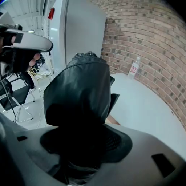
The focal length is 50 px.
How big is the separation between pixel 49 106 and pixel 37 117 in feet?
3.84

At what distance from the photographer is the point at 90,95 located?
0.08 meters

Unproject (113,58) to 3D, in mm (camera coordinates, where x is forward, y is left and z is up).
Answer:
(642, -270, 441)

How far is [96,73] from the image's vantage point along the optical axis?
0.08 m

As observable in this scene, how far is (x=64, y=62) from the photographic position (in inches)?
16.28

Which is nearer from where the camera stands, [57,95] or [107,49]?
[57,95]

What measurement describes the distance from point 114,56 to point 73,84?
2.524 ft

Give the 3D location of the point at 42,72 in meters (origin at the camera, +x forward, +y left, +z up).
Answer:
(0.914, 1.152, 0.488)

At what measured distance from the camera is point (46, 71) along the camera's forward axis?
38.53 inches

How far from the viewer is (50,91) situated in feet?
0.23

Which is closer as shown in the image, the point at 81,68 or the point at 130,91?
the point at 81,68

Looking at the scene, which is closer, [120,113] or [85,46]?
[120,113]

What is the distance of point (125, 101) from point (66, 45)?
577mm

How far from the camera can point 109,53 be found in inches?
25.30

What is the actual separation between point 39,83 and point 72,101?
7.056 feet

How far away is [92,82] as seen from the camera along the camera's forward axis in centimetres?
7.8

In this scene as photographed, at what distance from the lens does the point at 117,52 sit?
564 mm

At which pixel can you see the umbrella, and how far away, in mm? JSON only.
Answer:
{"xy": [78, 90], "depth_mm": 73}
